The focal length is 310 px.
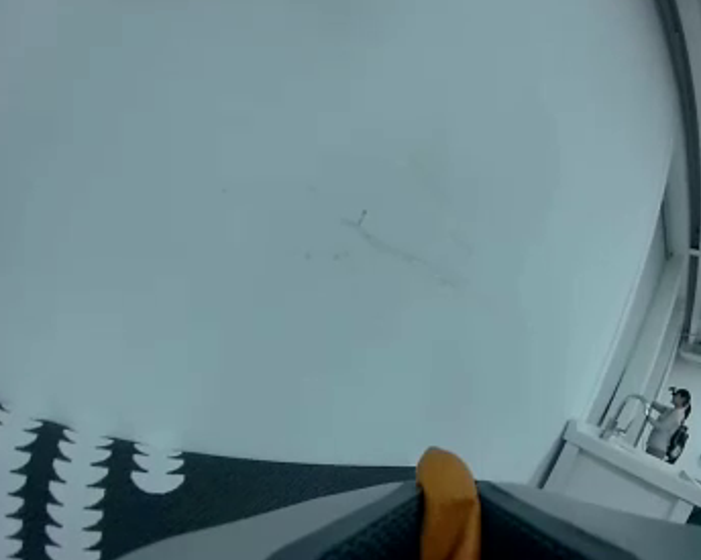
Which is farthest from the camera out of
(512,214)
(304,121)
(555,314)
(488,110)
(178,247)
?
(555,314)

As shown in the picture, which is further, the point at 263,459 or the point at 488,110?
the point at 488,110

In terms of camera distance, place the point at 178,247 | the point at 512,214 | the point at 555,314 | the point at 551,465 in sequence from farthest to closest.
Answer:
1. the point at 551,465
2. the point at 555,314
3. the point at 512,214
4. the point at 178,247

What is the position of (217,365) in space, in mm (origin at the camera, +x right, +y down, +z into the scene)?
(-133, 79, 298)

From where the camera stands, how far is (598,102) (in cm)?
55.2

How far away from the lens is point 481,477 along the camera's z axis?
55.4 centimetres

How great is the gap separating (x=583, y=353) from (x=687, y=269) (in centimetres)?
291.0

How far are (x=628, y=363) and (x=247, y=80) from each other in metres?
2.971

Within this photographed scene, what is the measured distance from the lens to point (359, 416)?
14.97 inches

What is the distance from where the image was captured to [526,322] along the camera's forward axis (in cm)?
53.5

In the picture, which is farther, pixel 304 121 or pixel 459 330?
pixel 459 330

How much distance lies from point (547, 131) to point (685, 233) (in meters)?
2.511

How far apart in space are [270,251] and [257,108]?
134mm

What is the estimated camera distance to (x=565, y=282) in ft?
1.937

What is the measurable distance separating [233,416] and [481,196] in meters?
0.429

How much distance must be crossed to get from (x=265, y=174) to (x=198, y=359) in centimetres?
18.3

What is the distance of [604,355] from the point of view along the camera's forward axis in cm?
82.9

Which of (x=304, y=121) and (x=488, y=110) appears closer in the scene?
(x=304, y=121)

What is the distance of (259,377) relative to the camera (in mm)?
319

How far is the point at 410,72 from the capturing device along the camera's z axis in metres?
0.344

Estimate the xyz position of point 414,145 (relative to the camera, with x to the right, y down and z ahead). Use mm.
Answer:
(71, -166, 363)

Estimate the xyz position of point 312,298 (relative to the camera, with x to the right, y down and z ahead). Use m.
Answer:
(-0.040, 0.019, 0.335)

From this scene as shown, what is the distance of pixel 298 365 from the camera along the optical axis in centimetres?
33.6
